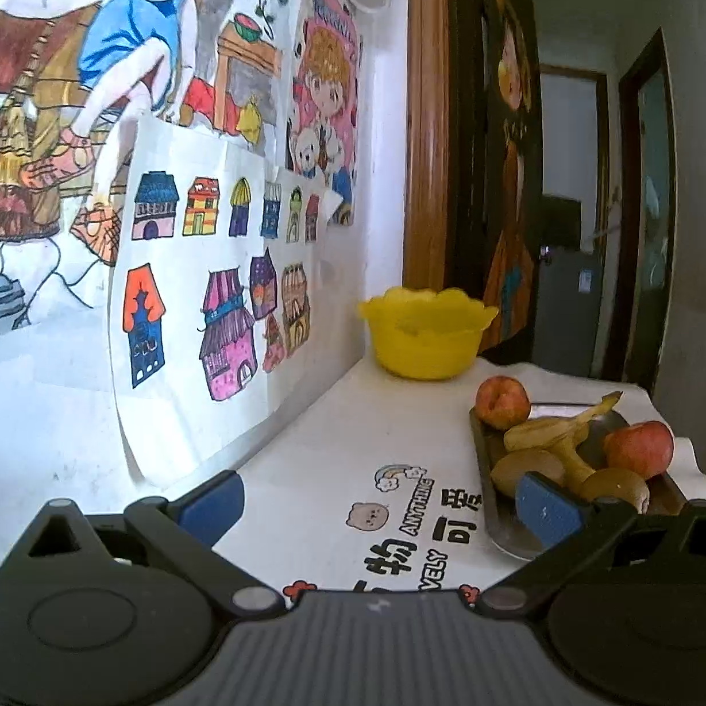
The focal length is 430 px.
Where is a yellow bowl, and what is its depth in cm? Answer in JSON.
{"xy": [409, 339], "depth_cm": 59.4}
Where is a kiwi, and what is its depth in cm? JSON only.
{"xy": [550, 461], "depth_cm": 33.8}
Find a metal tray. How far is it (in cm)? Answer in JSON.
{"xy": [512, 536], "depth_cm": 29.8}
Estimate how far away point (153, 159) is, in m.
0.230
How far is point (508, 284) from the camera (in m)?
1.249
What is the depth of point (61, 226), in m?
0.175
